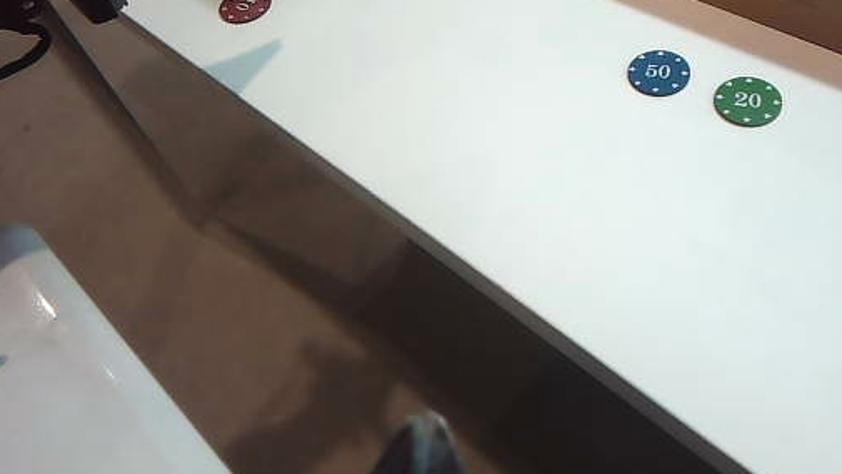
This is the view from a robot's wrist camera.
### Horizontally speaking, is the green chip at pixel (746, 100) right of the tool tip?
Yes

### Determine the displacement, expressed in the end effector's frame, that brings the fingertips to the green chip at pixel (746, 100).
Go 15.2 cm right, 13.8 cm down and 33.7 cm forward.

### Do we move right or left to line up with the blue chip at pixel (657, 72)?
Right, judging by the image.

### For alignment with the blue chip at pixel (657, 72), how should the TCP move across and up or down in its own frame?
The alignment correction needed for the blue chip at pixel (657, 72) in the gripper frame is 10.4 cm right and 13.5 cm down.

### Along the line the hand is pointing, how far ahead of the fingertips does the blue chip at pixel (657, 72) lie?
About 36.6 cm, forward only.

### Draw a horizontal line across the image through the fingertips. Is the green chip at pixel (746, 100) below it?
No.

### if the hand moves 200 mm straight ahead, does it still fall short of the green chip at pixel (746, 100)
Yes

